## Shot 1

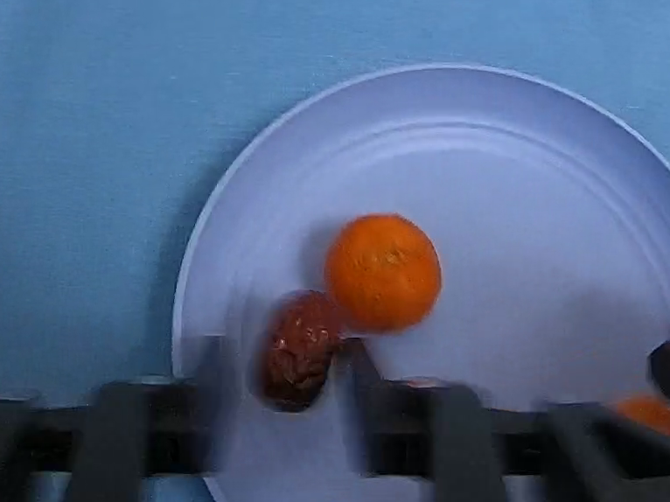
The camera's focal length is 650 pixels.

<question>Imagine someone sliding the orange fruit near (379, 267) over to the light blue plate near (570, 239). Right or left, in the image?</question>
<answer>Right.</answer>
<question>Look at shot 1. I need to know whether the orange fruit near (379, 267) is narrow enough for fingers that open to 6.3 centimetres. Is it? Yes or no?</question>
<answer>Yes.</answer>
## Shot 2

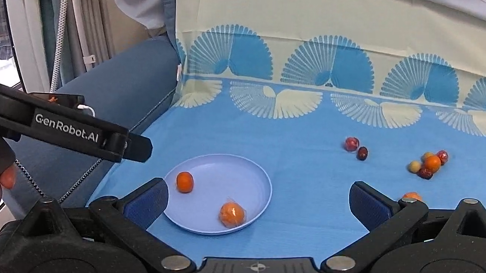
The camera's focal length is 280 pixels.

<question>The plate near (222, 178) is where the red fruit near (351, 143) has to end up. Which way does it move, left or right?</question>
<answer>Left.</answer>
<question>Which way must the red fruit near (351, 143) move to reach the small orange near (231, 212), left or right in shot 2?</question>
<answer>Left.</answer>
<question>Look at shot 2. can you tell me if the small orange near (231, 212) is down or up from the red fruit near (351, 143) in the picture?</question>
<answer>Down.</answer>
